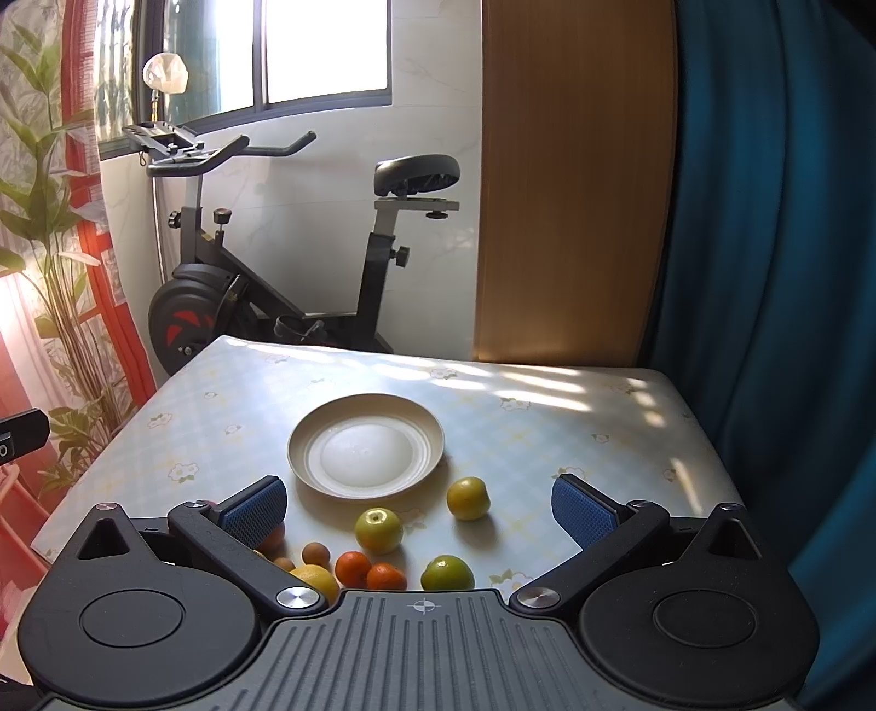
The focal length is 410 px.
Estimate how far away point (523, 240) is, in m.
0.619
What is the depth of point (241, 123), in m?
1.080
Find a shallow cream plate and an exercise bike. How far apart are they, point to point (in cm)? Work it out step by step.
Shallow cream plate: at (375, 445), depth: about 53.0 cm
Exercise bike: at (214, 295), depth: about 108.6 cm
Offset across the image: about 65.1 cm
Depth offset = 108.6 - 53.0 = 55.6 cm
Distance = sqrt(offset across the image^2 + depth offset^2) = sqrt(65.1^2 + 55.6^2) = 85.6 cm
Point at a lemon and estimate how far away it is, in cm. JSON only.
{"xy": [308, 571], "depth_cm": 32.7}
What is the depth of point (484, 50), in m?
0.455
